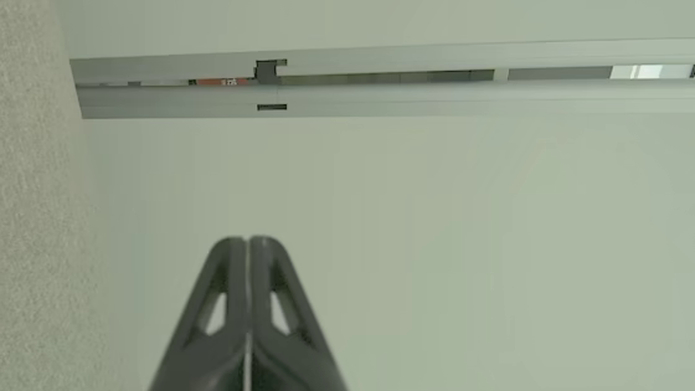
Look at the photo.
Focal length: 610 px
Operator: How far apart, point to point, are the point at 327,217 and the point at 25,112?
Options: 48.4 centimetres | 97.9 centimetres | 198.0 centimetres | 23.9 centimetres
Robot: 48.4 centimetres
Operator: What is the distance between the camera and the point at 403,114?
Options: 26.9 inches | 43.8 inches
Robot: 26.9 inches
